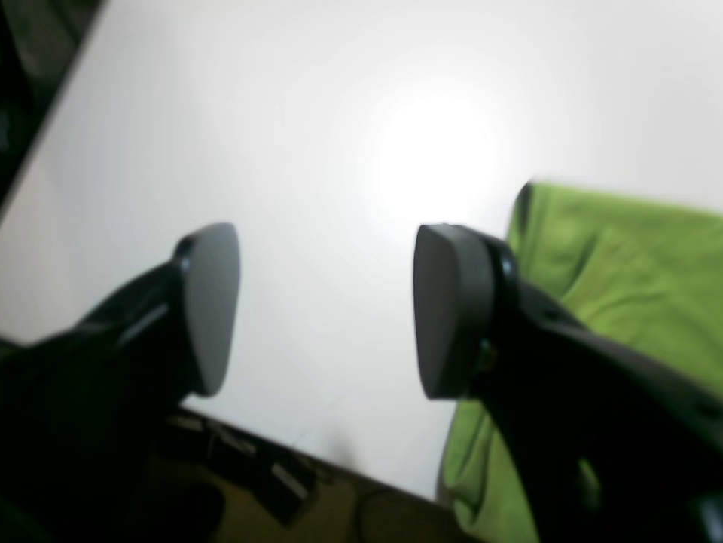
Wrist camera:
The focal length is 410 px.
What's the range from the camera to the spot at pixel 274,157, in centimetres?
25.1 centimetres

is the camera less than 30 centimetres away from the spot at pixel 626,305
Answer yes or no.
yes

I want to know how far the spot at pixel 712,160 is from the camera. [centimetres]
22.5 centimetres

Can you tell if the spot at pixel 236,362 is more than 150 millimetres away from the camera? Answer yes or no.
yes

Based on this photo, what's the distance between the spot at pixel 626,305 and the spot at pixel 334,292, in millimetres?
139 millimetres

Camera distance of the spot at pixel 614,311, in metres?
0.196 metres

